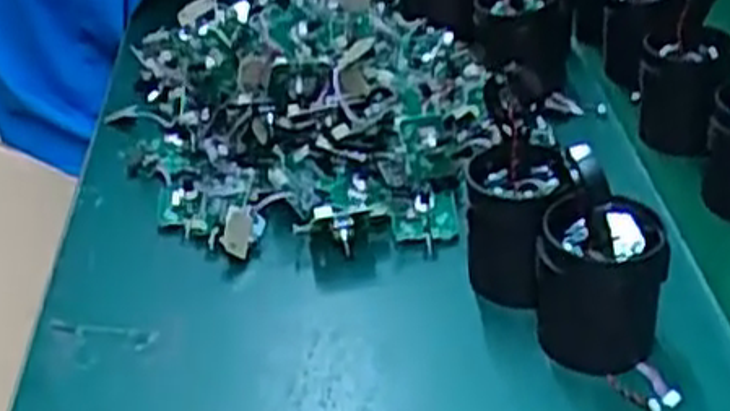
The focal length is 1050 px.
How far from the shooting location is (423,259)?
1.937 feet

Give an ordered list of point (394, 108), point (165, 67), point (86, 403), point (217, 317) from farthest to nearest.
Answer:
point (165, 67) > point (394, 108) > point (217, 317) > point (86, 403)

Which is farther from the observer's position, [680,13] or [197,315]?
[680,13]

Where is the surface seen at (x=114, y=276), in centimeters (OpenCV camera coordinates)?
(-13.8, 4.0, 57.8)

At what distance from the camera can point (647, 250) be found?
48.4cm

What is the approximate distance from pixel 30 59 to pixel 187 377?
1.831ft

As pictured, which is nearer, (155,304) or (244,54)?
(155,304)

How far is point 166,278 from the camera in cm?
57.5

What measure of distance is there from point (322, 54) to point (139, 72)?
18.4 centimetres

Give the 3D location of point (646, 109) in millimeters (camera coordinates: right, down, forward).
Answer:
(182, -62, 683)

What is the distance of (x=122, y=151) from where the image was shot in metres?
0.704

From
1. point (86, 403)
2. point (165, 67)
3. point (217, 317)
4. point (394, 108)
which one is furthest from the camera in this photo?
point (165, 67)

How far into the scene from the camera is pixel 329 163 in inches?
24.83

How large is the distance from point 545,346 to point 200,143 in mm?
265

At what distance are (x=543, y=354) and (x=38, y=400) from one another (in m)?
0.244

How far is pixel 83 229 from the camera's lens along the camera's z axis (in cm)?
61.2

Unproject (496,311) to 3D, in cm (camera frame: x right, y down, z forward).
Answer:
(6.6, 5.3, 53.5)

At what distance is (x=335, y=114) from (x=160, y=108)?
0.482 ft

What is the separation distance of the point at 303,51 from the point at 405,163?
4.74 inches

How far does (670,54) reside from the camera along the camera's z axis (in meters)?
0.674

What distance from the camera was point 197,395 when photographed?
1.642 ft

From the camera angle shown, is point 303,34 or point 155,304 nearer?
point 155,304

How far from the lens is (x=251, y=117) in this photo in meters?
0.652
